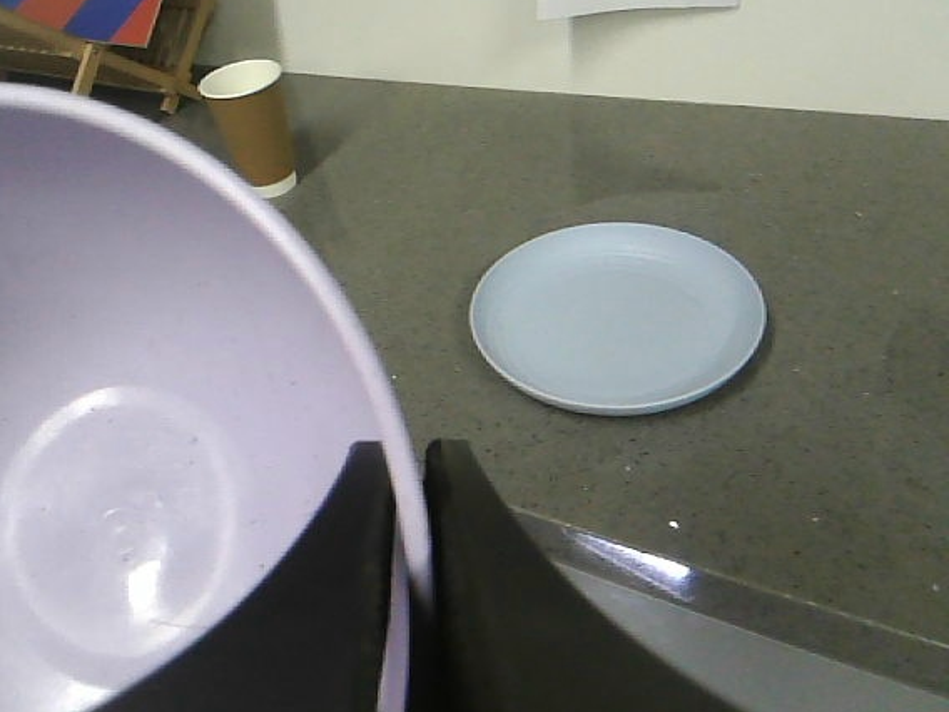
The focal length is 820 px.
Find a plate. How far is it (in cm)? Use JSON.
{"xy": [605, 320], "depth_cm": 68.7}
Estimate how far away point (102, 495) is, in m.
0.165
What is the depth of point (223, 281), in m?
0.148
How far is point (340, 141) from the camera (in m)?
1.034
